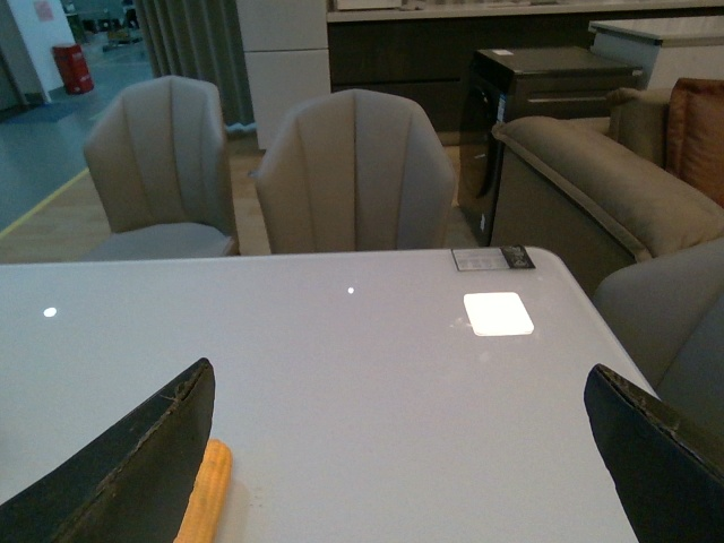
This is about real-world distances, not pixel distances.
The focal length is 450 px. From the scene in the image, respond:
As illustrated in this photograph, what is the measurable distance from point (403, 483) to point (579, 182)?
3.668 ft

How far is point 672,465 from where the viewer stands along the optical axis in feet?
0.25

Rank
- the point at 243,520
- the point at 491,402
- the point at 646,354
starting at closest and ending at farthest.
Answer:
the point at 243,520
the point at 491,402
the point at 646,354

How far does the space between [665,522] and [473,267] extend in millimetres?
755

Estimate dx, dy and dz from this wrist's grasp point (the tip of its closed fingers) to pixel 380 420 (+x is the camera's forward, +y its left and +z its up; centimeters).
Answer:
(42.8, -1.4, -14.6)

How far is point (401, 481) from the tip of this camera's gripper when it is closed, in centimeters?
40.7

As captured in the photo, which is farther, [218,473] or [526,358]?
[526,358]

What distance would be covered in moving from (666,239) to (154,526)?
1.17 meters

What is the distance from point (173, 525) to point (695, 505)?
0.09 m

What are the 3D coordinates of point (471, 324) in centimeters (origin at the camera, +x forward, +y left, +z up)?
(67.9, -16.4, -7.1)

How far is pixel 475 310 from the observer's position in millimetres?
708

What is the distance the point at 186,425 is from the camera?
0.09 metres

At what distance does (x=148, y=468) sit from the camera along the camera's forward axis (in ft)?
0.24

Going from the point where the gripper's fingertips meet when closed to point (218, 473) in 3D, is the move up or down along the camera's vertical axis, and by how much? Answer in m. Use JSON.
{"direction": "down", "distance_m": 0.162}

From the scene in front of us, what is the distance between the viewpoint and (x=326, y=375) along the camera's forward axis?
59.1 centimetres

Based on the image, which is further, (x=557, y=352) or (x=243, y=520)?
(x=557, y=352)

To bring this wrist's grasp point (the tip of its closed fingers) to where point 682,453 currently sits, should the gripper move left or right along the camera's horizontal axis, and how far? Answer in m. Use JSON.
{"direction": "right", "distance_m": 0.044}

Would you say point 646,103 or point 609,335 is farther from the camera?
point 646,103

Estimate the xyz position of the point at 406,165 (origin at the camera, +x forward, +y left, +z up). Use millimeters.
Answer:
(1023, -100, 252)

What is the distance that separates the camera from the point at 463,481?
0.46 m

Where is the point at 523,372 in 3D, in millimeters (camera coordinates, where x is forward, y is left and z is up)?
(592, -212, -126)

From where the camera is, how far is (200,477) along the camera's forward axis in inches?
16.04

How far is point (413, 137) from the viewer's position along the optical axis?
1.00 m

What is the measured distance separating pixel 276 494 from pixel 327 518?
56mm

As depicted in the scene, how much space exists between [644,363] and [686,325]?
88mm

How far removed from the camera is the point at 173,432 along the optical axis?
8.0 cm

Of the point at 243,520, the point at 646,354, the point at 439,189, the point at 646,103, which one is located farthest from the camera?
the point at 646,103
